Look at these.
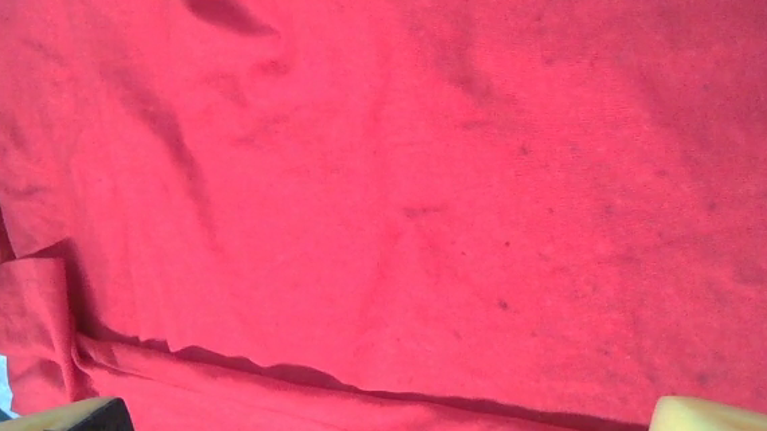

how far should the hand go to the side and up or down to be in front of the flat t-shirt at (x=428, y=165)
Right by 1.5cm, then up by 0.7cm
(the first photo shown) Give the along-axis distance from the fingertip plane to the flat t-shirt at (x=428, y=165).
Roughly 11.6cm
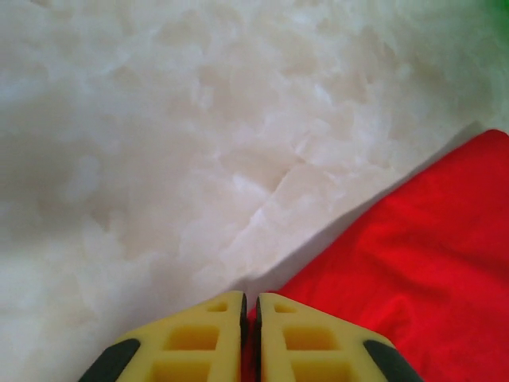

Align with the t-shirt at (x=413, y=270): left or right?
Right
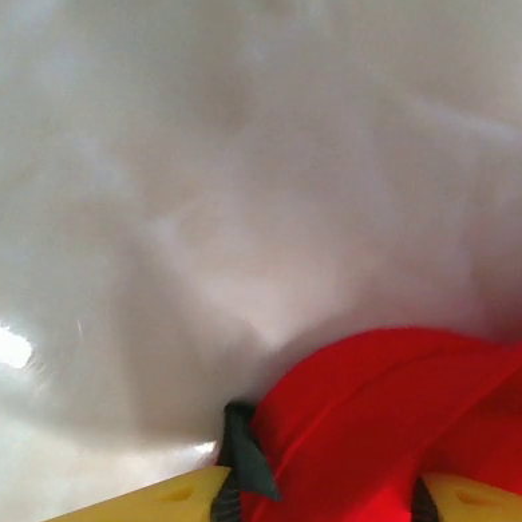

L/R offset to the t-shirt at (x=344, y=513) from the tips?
Right by 0.3cm
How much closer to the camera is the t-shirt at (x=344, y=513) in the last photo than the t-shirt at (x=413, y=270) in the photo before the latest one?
12.1cm
